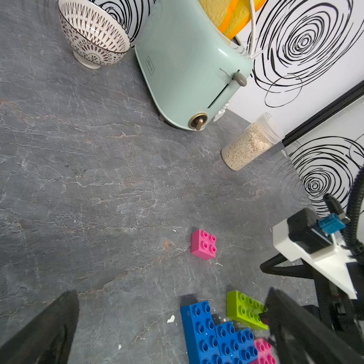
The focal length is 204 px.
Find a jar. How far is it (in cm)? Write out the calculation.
Pixel: (248, 147)
Edge pixels: (242, 132), (260, 154)
Apparent size = sqrt((260 - 242)**2 + (154 - 132)**2) = 28 px
Physical size ~ 5.9 cm
Depth = focal length * physical size / apparent size = 204 * 5.9 / 28 = 43.0 cm
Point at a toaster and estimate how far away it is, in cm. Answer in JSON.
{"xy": [184, 73], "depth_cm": 34.3}
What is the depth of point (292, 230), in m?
0.212
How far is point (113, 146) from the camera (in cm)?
30.8
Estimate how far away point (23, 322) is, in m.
0.167
